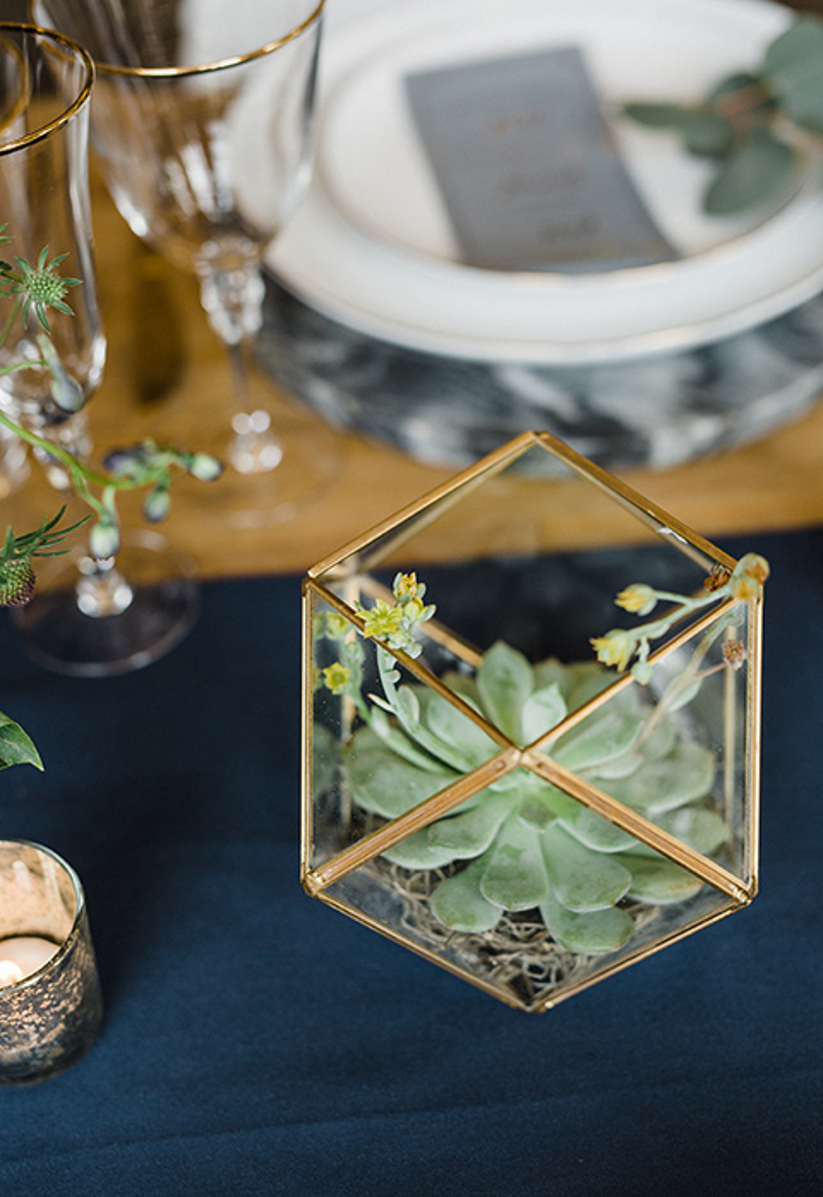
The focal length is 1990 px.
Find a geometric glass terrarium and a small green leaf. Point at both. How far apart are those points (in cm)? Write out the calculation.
Geometric glass terrarium: pixel (534, 726), depth ≈ 62.4 cm
Small green leaf: pixel (688, 126), depth ≈ 87.2 cm
Difference across the image ≈ 26.0 cm
Depth difference = 87.2 - 62.4 = 24.8 cm
Distance = √(difference across the image² + depth difference²) = √(26.0² + 24.8²) = 35.9 cm
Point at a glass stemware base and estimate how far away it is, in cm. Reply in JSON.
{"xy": [110, 609], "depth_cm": 77.5}
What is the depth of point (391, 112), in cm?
90.4
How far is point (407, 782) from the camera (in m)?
0.622
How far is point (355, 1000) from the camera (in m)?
0.645
